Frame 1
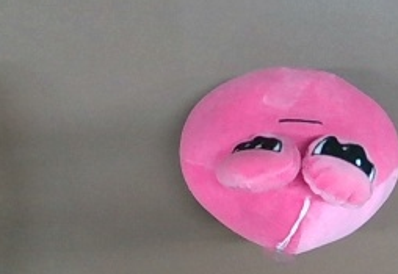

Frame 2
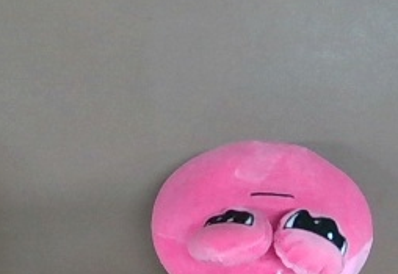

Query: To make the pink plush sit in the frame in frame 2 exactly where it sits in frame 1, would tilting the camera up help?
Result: No.
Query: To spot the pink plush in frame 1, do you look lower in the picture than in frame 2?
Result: No.
